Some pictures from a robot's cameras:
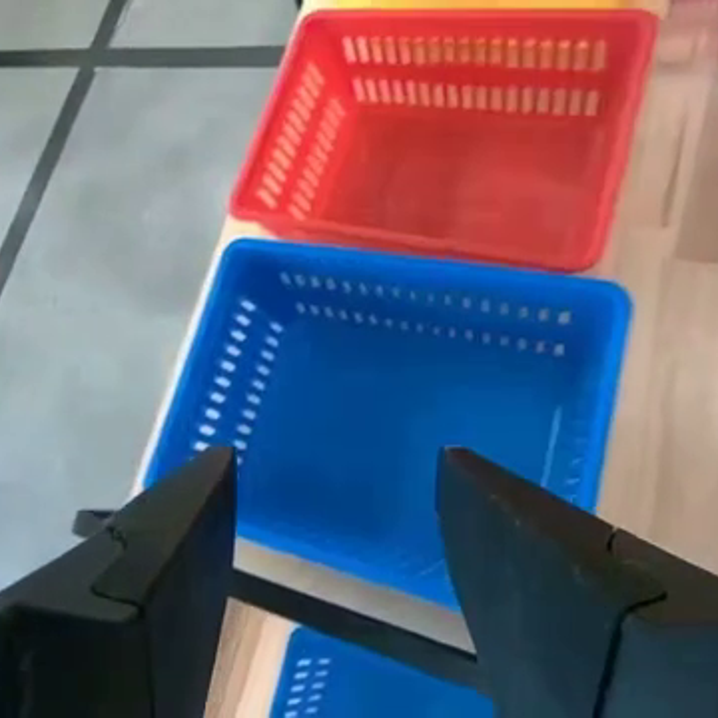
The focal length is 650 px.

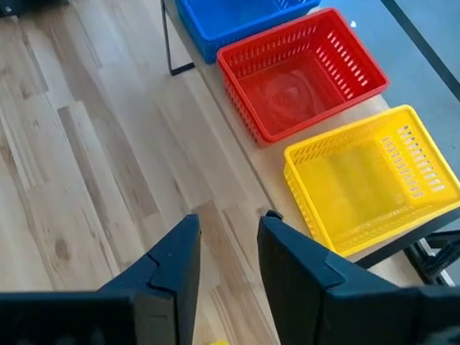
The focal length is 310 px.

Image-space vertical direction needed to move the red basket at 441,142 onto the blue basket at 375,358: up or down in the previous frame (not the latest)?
Down
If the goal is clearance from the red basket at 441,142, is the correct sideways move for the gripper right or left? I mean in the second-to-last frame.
Left
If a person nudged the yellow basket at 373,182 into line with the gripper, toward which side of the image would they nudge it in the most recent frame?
Left
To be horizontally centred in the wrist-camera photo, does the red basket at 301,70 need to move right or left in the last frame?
Left
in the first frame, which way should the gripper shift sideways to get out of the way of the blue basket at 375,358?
Left
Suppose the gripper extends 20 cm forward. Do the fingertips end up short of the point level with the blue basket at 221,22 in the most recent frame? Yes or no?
Yes
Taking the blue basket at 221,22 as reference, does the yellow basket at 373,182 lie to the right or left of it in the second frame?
Right
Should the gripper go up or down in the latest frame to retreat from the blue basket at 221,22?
Down
